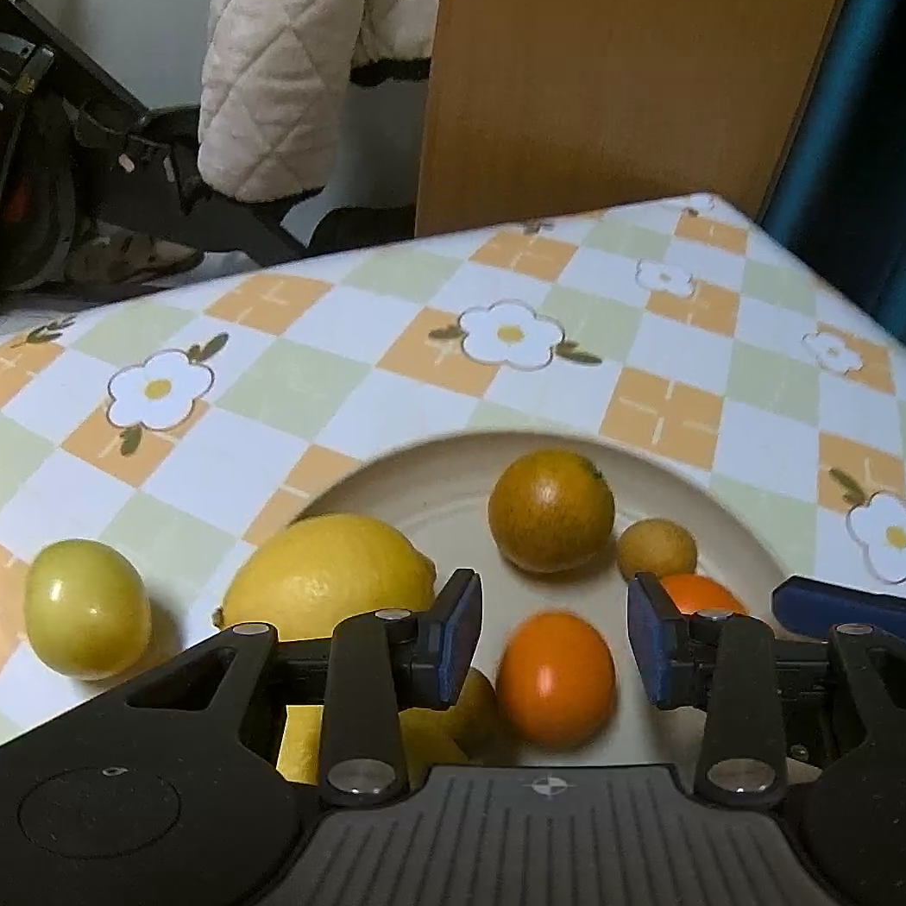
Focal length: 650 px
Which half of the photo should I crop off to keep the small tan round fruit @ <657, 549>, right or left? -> left
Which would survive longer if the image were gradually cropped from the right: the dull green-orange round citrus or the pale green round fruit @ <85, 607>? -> the pale green round fruit
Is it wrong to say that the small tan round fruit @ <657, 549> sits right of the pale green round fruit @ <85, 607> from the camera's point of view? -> no
